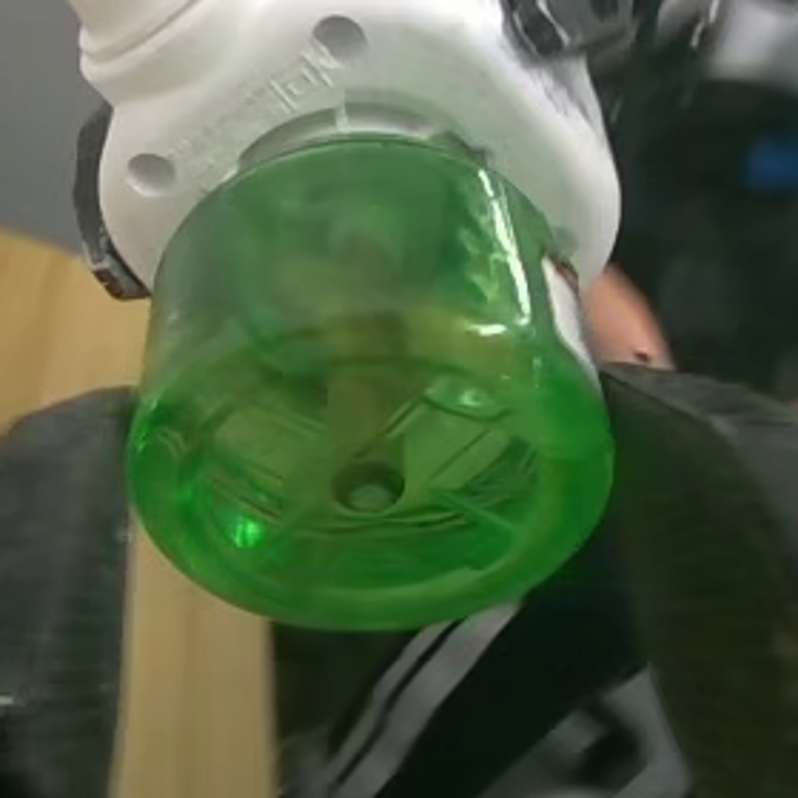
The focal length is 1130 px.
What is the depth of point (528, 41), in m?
0.119
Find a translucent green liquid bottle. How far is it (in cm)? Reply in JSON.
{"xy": [374, 434], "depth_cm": 10.0}
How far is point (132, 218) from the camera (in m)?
0.135
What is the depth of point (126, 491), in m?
0.094
